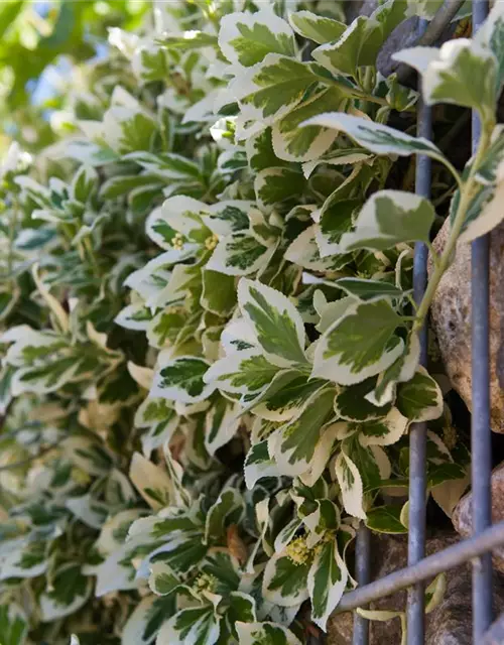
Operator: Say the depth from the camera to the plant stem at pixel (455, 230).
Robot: About 30.5 centimetres.
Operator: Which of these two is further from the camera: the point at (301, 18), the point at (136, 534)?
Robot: The point at (136, 534).
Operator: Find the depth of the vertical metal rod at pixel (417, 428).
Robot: About 33.8 centimetres.
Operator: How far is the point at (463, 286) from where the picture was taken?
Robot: About 32.9 centimetres.
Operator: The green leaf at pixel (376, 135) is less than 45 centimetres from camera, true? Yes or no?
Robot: Yes.
